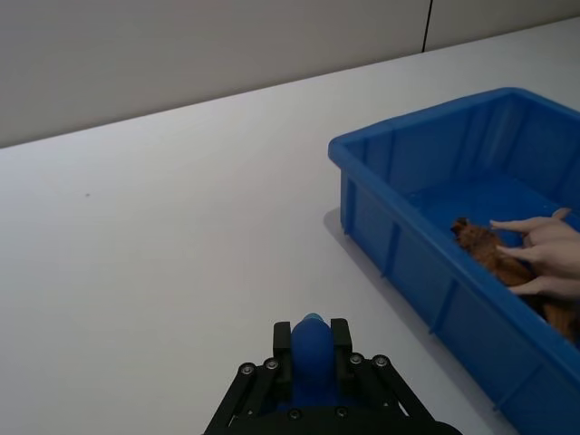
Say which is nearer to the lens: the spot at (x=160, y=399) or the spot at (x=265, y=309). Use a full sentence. The nearer to the camera, of the spot at (x=160, y=399) and the spot at (x=265, y=309), is the spot at (x=160, y=399).
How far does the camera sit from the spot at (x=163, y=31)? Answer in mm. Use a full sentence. Looking through the camera, the spot at (x=163, y=31) is about 372 mm away.
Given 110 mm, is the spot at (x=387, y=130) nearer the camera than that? no
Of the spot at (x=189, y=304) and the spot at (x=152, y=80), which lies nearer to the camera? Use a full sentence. From the camera's viewpoint, the closer of the spot at (x=189, y=304) and the spot at (x=152, y=80) is the spot at (x=189, y=304).
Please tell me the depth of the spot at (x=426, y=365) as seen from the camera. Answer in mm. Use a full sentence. The distance from the camera to the spot at (x=426, y=365) is 191 mm.
